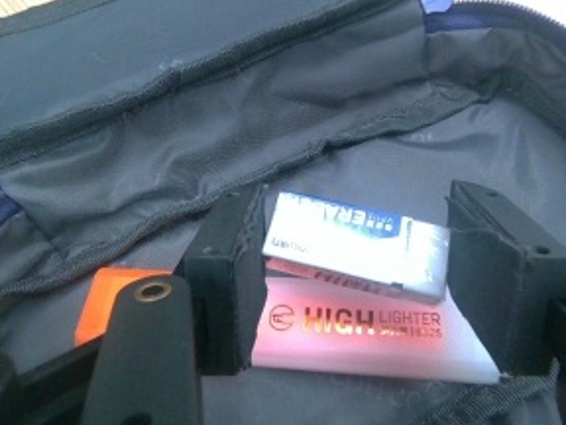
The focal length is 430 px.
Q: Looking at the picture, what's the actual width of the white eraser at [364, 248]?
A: 1.6 cm
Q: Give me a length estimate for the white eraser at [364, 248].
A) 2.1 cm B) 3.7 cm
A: B
